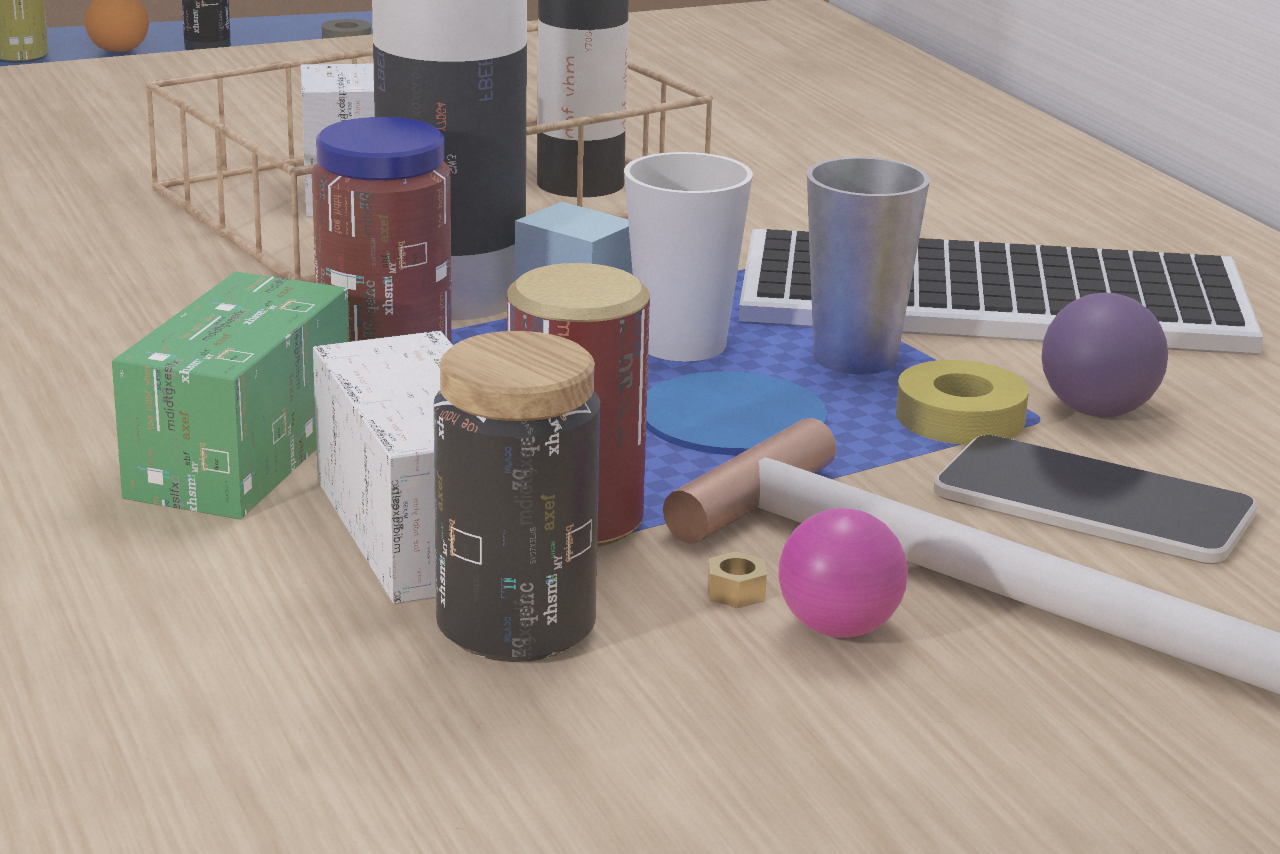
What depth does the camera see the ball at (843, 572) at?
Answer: roughly 99 cm
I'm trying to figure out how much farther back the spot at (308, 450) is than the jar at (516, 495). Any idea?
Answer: roughly 22 cm
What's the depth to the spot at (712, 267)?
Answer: roughly 127 cm
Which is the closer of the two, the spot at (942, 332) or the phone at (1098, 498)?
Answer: the phone at (1098, 498)
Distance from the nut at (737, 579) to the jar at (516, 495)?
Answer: roughly 13 cm
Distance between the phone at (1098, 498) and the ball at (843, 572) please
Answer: roughly 20 cm
